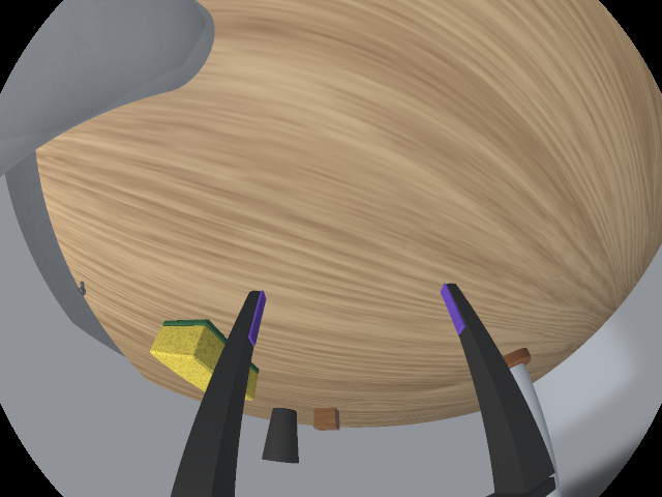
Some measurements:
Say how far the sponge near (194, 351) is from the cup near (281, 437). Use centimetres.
A straight line from the sponge near (194, 351) to the cup near (281, 437) would be 29.2 centimetres long.
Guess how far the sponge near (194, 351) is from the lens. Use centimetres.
The sponge near (194, 351) appears at a camera distance of 14.4 centimetres.
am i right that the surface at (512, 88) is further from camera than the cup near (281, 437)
no
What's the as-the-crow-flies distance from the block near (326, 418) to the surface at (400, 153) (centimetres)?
The distance of the block near (326, 418) from the surface at (400, 153) is about 40.7 centimetres.
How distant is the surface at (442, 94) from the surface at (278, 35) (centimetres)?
The distance of the surface at (278, 35) from the surface at (442, 94) is about 7.4 centimetres.
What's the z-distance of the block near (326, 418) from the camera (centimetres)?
From the lens, the block near (326, 418) is about 31.8 centimetres away.
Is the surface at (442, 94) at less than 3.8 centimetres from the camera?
no
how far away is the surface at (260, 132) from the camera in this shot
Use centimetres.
In this image, the depth of the surface at (260, 132) is roughly 8.8 centimetres.
